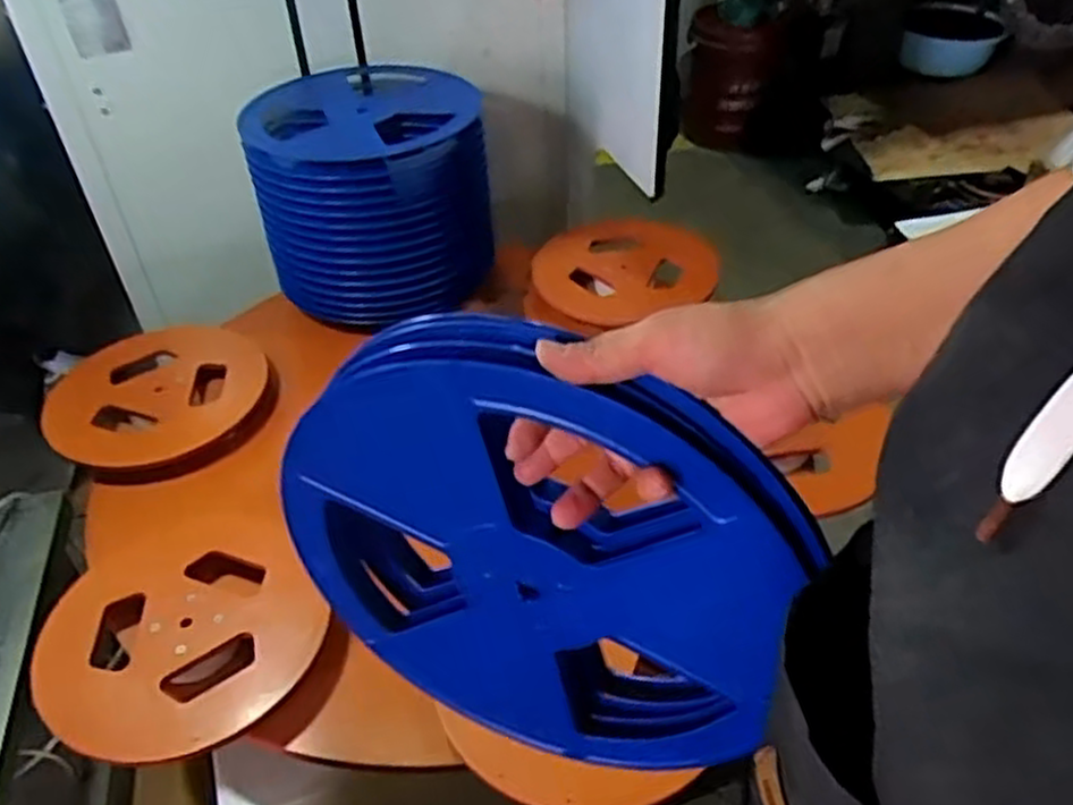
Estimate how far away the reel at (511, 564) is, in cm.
50.1
